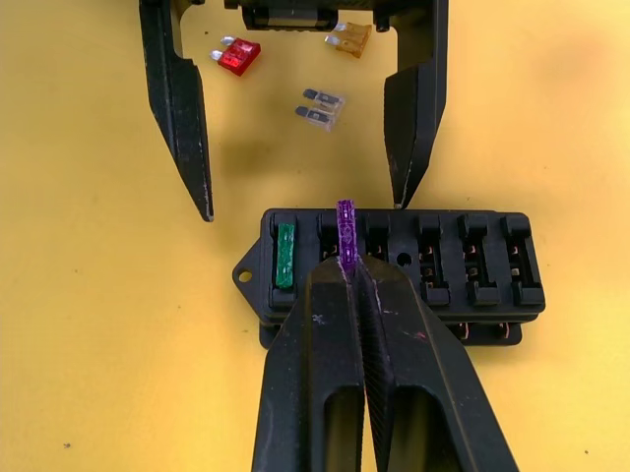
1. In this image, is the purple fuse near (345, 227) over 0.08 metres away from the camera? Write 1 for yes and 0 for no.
1
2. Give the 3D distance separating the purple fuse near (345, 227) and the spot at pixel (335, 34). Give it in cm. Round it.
12
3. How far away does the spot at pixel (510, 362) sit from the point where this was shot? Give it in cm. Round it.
14
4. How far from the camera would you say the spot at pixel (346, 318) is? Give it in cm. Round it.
7
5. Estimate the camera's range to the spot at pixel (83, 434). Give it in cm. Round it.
13
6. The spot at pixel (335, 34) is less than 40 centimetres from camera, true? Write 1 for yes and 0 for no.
1
